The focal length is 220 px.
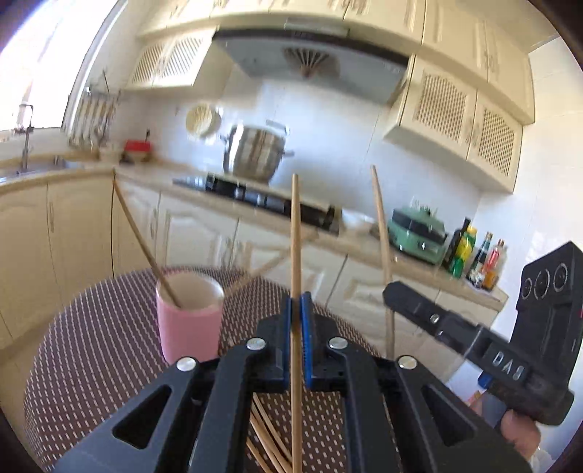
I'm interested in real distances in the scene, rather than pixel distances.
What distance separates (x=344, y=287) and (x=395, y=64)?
2.926 ft

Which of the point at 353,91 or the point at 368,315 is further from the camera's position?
the point at 353,91

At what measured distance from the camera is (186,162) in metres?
1.394

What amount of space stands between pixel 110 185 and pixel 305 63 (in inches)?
46.65

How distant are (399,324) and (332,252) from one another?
409mm

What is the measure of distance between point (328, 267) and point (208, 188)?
0.638m

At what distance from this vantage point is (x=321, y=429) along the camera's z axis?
0.664 ft

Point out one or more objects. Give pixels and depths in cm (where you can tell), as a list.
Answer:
- round table (95, 328)
- steel pot (255, 153): 93.4 cm
- wooden chopstick (296, 233)
- green appliance (419, 233): 79.5 cm
- pink cup (190, 324): 20.4 cm
- hob (255, 197): 93.1 cm

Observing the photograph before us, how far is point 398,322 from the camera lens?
77.2 centimetres

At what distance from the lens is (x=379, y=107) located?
106.0 cm

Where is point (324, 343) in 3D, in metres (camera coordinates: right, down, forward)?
(0.012, 0.039, 0.082)

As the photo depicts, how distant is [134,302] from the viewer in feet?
0.985

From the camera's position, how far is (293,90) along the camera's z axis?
113.1 cm

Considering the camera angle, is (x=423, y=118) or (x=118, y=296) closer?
(x=118, y=296)

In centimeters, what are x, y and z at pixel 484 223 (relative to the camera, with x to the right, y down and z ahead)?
(114.0, -11.6, 97.2)

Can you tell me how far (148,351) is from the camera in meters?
0.231

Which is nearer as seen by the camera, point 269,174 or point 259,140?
point 259,140

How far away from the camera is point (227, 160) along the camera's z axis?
961 mm
